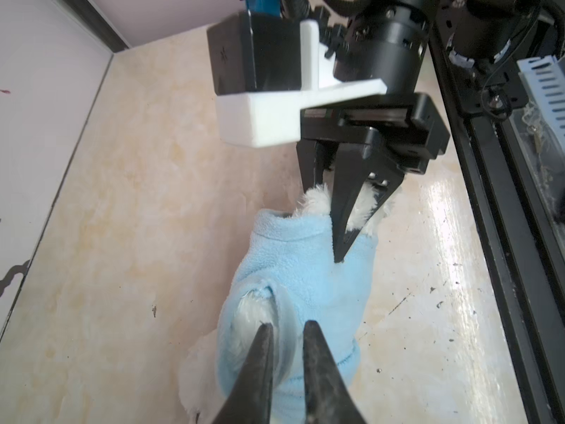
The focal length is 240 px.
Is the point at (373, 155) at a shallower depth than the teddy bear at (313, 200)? yep
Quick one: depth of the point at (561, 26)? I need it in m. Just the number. 0.287
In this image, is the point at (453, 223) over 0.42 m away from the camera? nope
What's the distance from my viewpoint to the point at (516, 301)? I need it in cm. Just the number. 23.6
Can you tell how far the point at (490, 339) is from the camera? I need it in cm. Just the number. 23.0
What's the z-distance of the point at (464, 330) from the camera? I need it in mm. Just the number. 238
